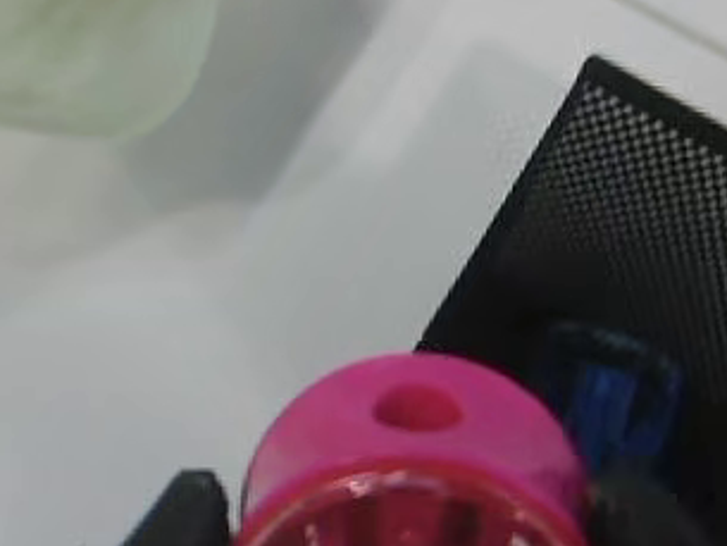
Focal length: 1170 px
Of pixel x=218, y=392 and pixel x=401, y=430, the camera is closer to pixel x=401, y=430.
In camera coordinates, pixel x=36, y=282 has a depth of 30.2 centimeters.
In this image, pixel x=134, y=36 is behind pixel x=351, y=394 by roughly 19.3 centimeters.
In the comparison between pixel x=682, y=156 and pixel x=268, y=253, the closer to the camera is pixel x=682, y=156.
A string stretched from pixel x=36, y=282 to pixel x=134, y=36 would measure 6.8 centimeters.
